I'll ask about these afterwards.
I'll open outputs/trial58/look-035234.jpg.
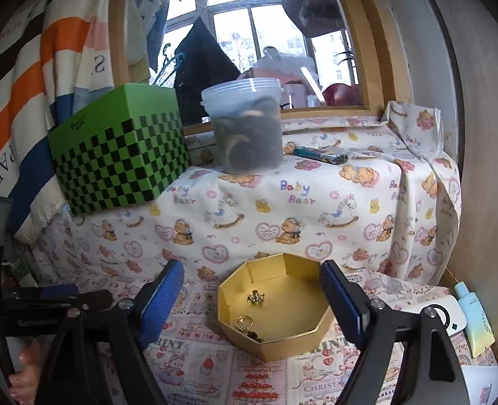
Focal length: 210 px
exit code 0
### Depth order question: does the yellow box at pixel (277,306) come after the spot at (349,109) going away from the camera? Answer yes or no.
no

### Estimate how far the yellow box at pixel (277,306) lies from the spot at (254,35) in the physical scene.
about 167.3 centimeters

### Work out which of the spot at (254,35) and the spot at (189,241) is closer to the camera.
the spot at (189,241)

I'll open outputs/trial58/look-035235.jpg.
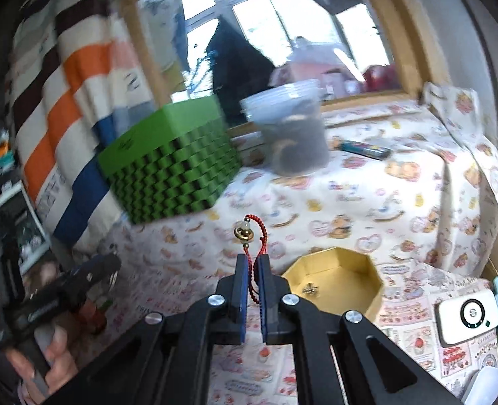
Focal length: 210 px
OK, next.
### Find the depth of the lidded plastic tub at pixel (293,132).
about 20.9 centimeters

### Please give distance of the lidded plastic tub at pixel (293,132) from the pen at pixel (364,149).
about 9.1 centimeters

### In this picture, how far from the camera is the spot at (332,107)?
about 29.7 centimeters

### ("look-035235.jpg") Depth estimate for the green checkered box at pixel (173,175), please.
about 23.1 centimeters

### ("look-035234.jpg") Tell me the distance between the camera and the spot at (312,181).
about 20.2 centimeters

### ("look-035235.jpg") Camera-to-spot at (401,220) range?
about 19.3 centimeters

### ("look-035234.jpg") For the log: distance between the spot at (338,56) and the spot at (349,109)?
about 136.3 centimeters

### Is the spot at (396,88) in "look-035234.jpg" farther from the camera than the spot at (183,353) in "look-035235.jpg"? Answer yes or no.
yes

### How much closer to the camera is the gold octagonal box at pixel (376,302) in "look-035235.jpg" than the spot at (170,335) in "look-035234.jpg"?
3.5 centimeters

